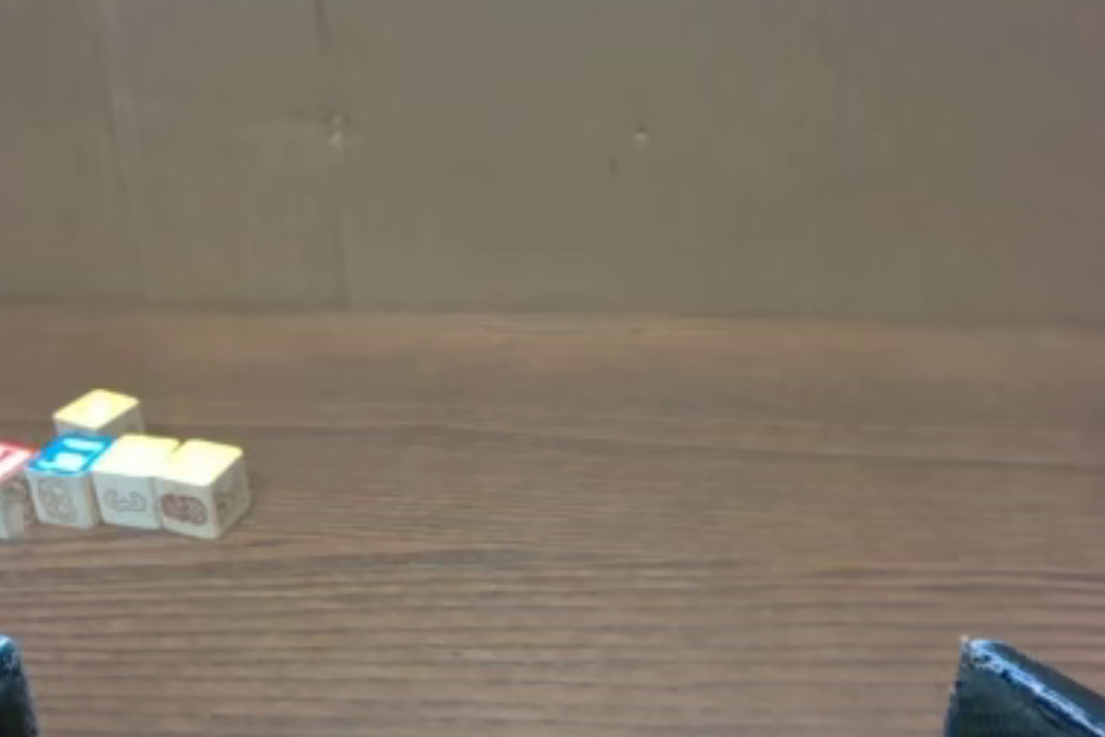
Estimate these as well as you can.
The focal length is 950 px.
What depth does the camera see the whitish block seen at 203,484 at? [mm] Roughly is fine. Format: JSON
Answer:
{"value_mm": 410}
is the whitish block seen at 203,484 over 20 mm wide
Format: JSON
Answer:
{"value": true}
